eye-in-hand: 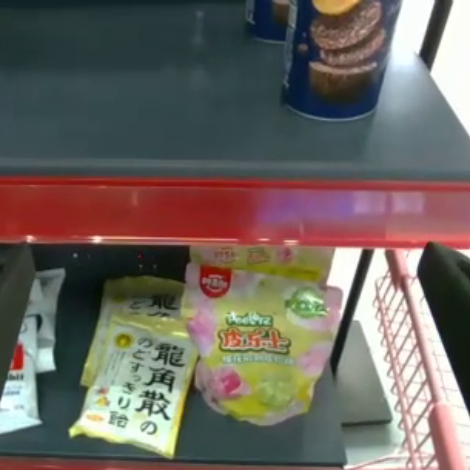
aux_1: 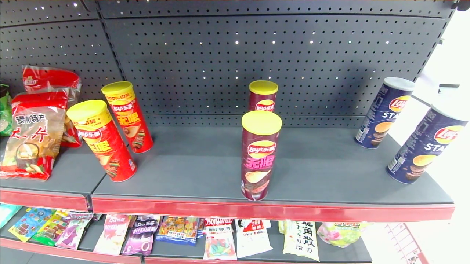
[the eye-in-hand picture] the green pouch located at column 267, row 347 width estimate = 152 millimetres
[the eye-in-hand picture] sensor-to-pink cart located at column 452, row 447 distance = 392 millimetres
